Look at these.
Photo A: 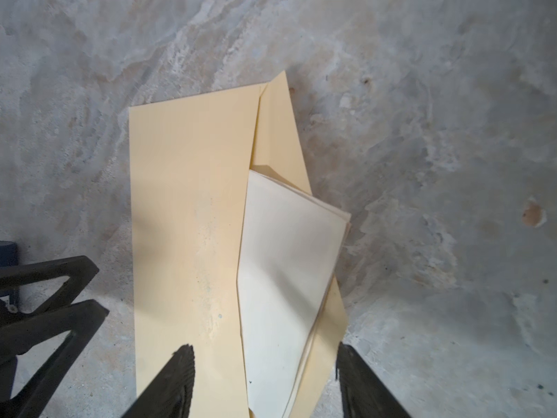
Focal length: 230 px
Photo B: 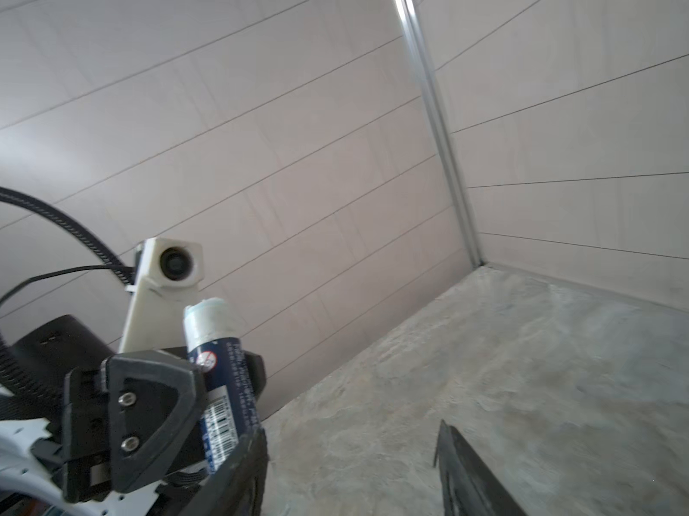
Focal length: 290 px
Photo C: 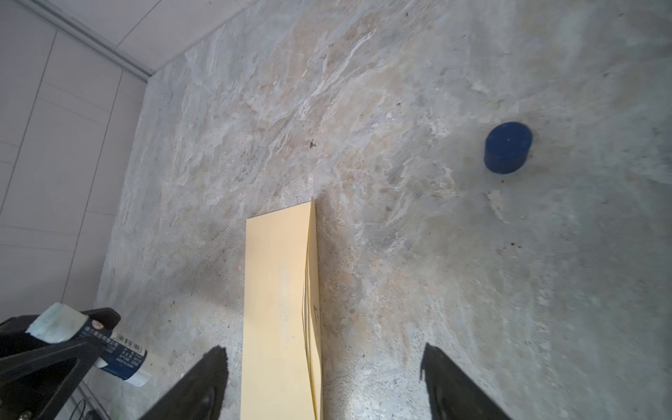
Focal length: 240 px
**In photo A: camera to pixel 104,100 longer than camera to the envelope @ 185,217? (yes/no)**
yes

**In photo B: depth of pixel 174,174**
The z-distance from the camera to pixel 174,174 is 0.600 m.

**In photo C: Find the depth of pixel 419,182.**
Relative to the camera, pixel 419,182 sits at a depth of 0.206 m.

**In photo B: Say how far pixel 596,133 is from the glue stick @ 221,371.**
The estimated distance from the glue stick @ 221,371 to pixel 596,133 is 0.595 m.

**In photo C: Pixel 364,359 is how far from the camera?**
The estimated depth of pixel 364,359 from the camera is 0.204 m.

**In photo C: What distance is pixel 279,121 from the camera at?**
The distance between the lens and pixel 279,121 is 0.320 m.

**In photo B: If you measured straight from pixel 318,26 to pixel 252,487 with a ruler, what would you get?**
The Euclidean distance from pixel 318,26 to pixel 252,487 measures 0.759 m.

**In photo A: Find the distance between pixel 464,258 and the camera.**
Pixel 464,258 lies at roughly 0.113 m from the camera.

